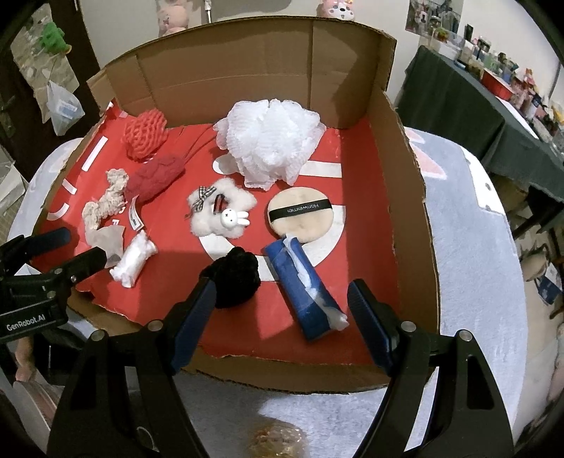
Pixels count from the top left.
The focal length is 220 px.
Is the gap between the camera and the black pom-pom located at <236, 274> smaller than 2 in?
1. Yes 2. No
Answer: 2.
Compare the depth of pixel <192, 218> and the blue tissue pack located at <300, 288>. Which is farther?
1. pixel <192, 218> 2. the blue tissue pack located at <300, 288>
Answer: 1.
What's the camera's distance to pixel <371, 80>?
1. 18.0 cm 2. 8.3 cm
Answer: 1.
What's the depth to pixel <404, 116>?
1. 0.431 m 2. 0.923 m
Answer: 2.
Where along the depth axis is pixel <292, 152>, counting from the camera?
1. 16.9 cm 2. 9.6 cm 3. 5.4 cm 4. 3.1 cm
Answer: 1.
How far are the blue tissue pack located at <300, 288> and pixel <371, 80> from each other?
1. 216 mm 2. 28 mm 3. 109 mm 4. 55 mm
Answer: 1.
